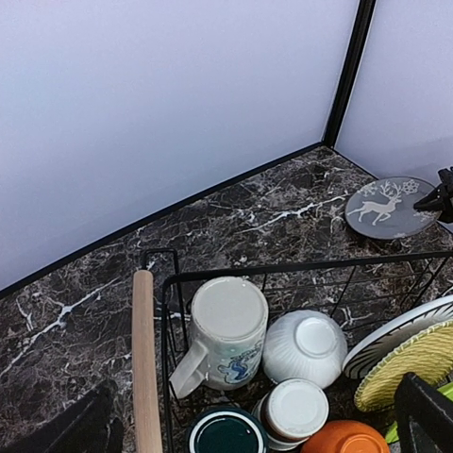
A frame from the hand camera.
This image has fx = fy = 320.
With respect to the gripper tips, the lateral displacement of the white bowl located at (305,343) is 6 centimetres to the right.
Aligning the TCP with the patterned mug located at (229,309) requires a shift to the left.
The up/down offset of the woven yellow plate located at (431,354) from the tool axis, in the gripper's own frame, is 21 centimetres down.
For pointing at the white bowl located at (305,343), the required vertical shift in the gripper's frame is down.
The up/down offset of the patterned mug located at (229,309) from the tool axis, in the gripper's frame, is 11 centimetres down.
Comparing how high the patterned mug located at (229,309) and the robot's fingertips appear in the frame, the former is higher.
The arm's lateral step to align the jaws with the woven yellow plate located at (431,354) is 23 centimetres to the right.
